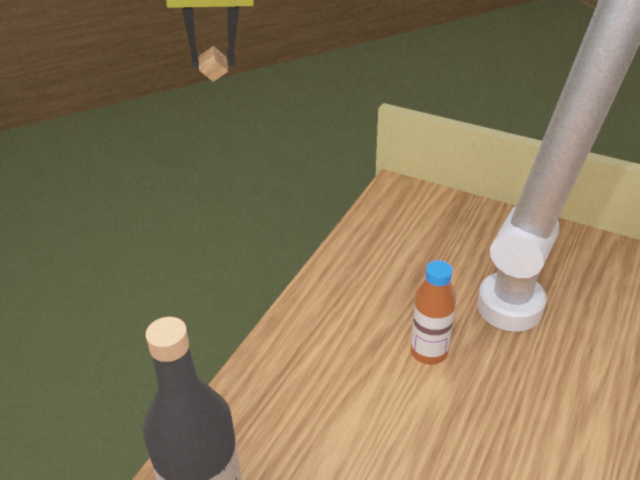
With the bottle at (186,414) as zero, what's the depth of point (25,334)?
About 143.1 cm
distance camera the cube at (213,63)
About 94.1 cm
The cube at (213,63) is how far from the bottle at (186,414)?
About 53.9 cm
Would you say point (509,311) lies more than 200 cm from where the camera is? Return a boolean.
False
